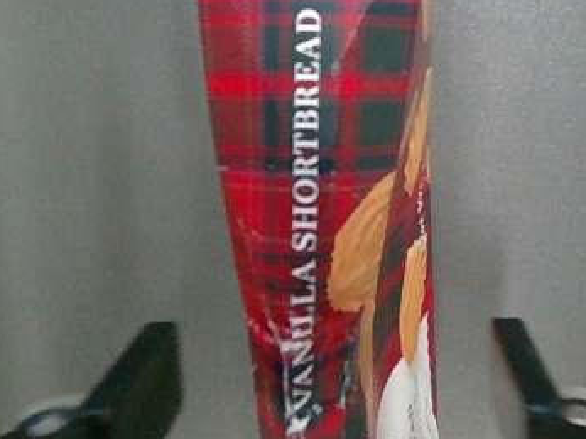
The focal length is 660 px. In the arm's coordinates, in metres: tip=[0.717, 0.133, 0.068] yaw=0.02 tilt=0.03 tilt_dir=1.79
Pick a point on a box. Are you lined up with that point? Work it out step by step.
Box: pixel (331, 222)
Spot straight below the gripper: (329, 336)
Gap right in the image ≈ 0.005 m
Gap up in the image ≈ 0.042 m
Image right, in the arm's axes = (cos(yaw), sin(yaw)) = (cos(0.02), sin(0.02)) = (1.000, 0.020)
Image up, in the arm's axes = (-sin(yaw), cos(yaw)) = (-0.020, 1.000)
Move = gap right · image right + gap up · image up = 0.005 · (1.000, 0.020) + 0.042 · (-0.020, 1.000) = (0.004, 0.042) m
New position = tip + move = (0.717, 0.133) + (0.004, 0.042) = (0.721, 0.175) m
Length of the move = √(0.004² + 0.042²) = 0.042 m
Lined up (within 0.02 m)? 0.042 ≥ 0.02, so no
